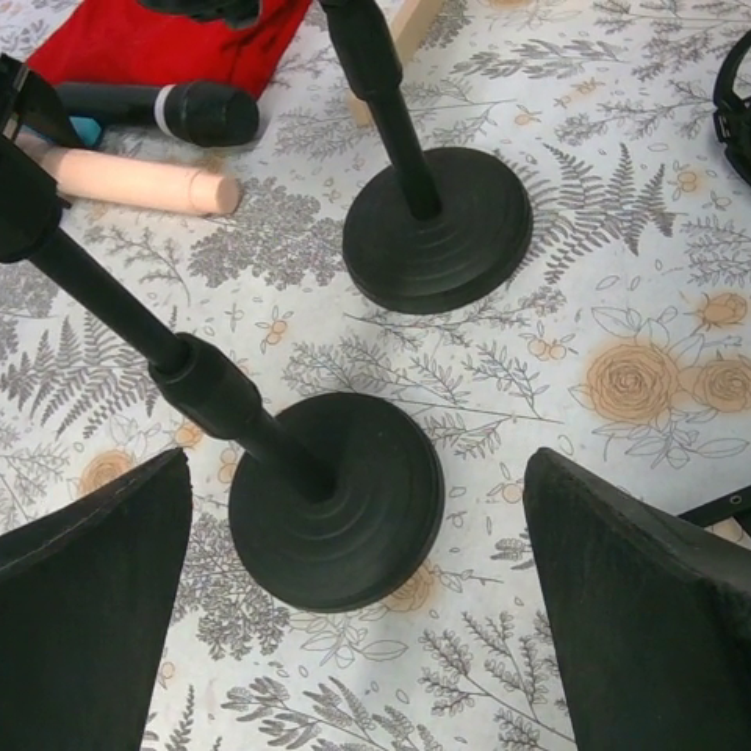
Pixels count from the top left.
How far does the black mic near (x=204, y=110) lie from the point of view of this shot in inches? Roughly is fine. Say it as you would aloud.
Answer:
Eighteen inches.
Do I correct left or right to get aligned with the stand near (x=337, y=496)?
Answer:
Left.
